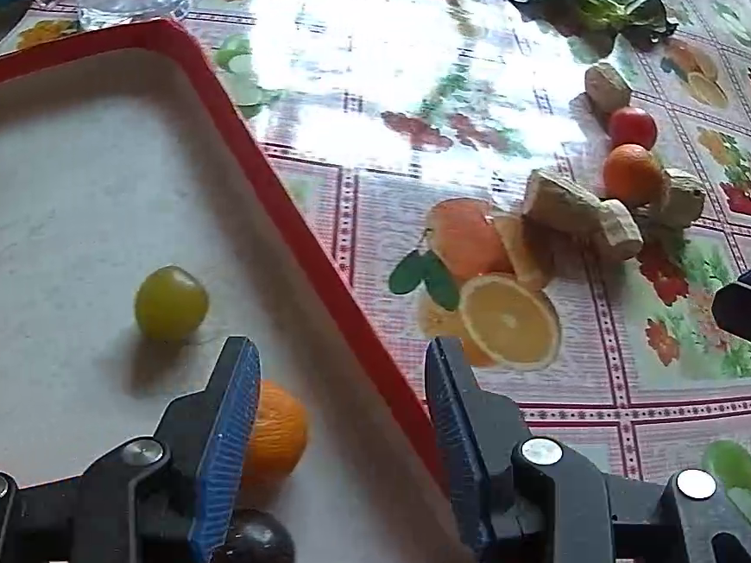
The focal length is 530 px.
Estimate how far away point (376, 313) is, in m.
0.210
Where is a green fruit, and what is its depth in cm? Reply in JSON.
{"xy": [728, 463], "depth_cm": 17.6}
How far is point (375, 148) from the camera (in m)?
0.272
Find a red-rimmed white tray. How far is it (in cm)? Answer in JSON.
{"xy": [0, 205], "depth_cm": 21.0}
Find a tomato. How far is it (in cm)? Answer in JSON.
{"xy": [633, 128], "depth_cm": 29.0}
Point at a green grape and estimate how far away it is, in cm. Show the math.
Pixel: (173, 300)
Edges: (143, 280), (194, 331)
Size in the image = √((194 - 143)² + (331 - 280)²) = 72 px
Physical size ≈ 2.5 cm
Depth = focal length · physical size / size in the image = 530 · 2.5 / 72 = 18.4 cm
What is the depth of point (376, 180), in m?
0.257
